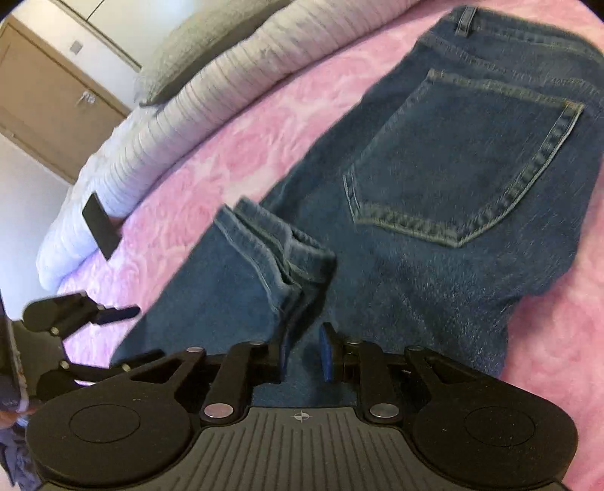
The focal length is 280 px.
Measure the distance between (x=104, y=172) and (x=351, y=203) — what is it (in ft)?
1.924

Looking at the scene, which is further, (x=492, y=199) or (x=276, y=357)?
(x=492, y=199)

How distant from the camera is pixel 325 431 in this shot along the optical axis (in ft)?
0.167

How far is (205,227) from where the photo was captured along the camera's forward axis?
1.134 ft

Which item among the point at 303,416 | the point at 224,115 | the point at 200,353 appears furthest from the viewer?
the point at 224,115

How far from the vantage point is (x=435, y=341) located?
0.390 ft

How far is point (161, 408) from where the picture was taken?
0.054m

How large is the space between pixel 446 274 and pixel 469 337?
1.28 inches

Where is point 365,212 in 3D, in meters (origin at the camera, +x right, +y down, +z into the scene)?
(0.041, -0.032, 0.167)

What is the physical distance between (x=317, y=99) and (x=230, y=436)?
0.375 metres

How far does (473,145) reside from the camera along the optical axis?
136mm

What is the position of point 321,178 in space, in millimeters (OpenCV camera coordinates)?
(17, -63, 199)

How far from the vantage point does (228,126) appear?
1.414 ft

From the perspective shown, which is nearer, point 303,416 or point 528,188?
point 303,416

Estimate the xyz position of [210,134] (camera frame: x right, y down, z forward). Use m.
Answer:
(-0.153, -0.231, 0.446)

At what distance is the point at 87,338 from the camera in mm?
474

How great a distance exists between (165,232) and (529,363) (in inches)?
18.03

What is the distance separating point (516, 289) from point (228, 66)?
0.469m

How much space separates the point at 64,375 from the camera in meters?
0.187

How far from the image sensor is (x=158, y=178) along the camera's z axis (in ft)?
1.618

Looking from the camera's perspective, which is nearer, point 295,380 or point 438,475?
point 438,475

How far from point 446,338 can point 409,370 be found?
0.165ft

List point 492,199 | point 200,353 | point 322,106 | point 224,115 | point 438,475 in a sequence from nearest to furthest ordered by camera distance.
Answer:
point 438,475 < point 200,353 < point 492,199 < point 322,106 < point 224,115
